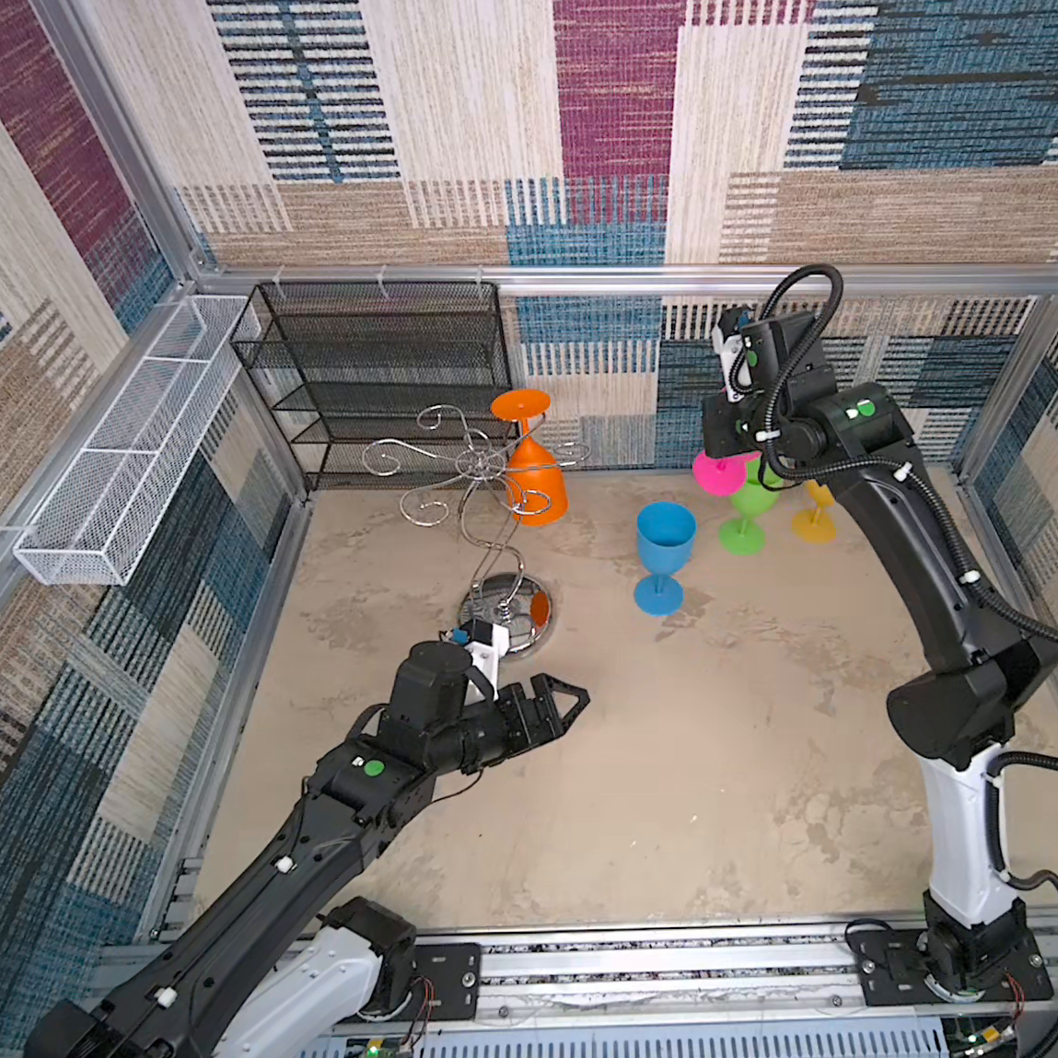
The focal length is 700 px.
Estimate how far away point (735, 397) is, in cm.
72.9
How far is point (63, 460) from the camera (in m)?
0.705
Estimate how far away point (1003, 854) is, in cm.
62.2
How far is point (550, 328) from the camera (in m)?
1.062
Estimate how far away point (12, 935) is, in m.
0.656
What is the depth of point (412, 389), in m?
1.134
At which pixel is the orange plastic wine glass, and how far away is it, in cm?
(537, 489), 93.6 cm
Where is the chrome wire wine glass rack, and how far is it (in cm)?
(483, 470), 79.7 cm
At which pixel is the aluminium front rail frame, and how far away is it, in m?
(761, 1002), 0.737 m
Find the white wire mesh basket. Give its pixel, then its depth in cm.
(101, 519), 71.8 cm
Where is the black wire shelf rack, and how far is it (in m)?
(366, 384), 1.122 m
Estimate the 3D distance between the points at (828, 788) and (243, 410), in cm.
101.8
